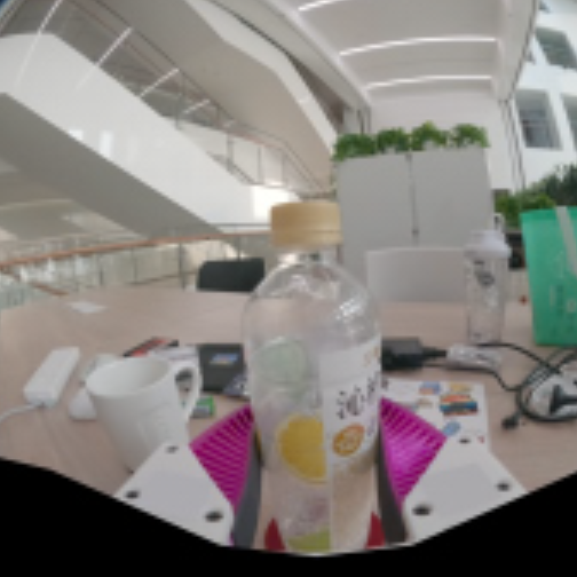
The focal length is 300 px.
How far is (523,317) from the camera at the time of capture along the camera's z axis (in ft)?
1.832

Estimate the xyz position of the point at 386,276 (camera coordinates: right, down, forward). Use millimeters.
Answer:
(323, -40, 961)

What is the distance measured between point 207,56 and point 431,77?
5858 millimetres

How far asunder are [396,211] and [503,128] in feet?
20.819

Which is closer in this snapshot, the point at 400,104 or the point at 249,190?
the point at 249,190

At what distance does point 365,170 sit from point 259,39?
14.128ft

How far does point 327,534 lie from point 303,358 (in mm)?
109

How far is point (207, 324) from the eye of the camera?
31.13 inches

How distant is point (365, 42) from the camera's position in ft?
16.591

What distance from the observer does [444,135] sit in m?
2.416

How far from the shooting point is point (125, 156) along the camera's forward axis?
3.016m

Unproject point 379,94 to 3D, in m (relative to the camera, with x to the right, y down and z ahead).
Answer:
(2.536, -5.699, 7.165)

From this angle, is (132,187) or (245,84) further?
(245,84)

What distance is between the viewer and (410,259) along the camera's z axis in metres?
0.915

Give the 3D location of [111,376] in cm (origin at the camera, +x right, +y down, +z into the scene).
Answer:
(-18.0, 8.8, 25.4)

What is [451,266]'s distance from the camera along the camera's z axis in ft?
2.775

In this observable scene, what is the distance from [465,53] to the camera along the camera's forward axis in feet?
14.791

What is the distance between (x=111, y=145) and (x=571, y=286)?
4.003 metres

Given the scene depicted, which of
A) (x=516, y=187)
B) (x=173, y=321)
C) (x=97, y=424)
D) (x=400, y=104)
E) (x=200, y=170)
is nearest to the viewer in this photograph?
(x=97, y=424)

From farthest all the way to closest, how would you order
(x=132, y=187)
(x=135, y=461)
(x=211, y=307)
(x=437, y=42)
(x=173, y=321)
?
1. (x=437, y=42)
2. (x=132, y=187)
3. (x=211, y=307)
4. (x=173, y=321)
5. (x=135, y=461)

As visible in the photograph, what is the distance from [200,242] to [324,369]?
15.078 feet

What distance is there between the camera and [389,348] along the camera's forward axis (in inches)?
17.93

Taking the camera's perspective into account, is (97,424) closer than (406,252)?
Yes
